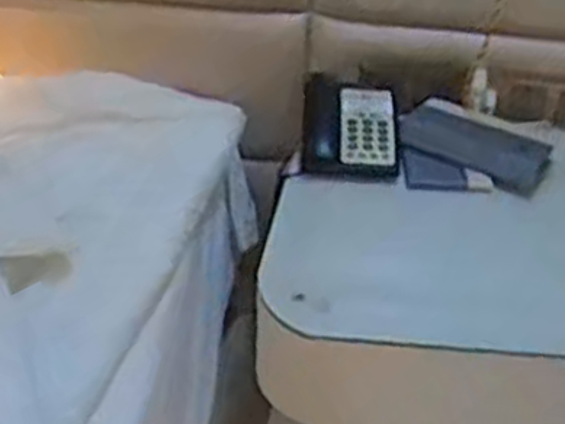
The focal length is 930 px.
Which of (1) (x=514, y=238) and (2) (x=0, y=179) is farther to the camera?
(1) (x=514, y=238)

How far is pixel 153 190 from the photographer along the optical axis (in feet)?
4.14

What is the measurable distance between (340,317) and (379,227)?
0.15 m

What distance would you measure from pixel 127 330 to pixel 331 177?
0.39 m

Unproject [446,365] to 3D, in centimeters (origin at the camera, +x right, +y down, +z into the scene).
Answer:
(25.1, 23.5, 141.3)

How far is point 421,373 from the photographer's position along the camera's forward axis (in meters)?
1.44

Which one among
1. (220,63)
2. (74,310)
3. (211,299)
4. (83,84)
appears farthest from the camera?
(220,63)

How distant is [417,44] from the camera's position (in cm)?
143.3

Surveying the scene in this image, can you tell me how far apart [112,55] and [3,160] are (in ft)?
1.51

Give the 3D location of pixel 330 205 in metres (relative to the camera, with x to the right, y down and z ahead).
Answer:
(0.071, -0.010, 1.378)

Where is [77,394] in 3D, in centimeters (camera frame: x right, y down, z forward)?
(-22.9, 20.4, 106.4)

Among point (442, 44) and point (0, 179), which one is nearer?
point (0, 179)

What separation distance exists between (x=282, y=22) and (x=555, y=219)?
0.56m

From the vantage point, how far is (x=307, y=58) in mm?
1551

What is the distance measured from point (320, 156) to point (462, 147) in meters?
0.22

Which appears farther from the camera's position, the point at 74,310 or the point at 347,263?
the point at 347,263

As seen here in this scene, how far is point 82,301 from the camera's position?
3.749 ft

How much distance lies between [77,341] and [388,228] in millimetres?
501

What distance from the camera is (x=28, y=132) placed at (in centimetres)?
127.3

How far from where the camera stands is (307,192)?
1.37 metres

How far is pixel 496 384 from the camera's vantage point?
1386 mm

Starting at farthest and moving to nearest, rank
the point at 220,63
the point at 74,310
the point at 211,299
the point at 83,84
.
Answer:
the point at 220,63 > the point at 211,299 > the point at 83,84 > the point at 74,310

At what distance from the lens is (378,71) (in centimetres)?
151.7
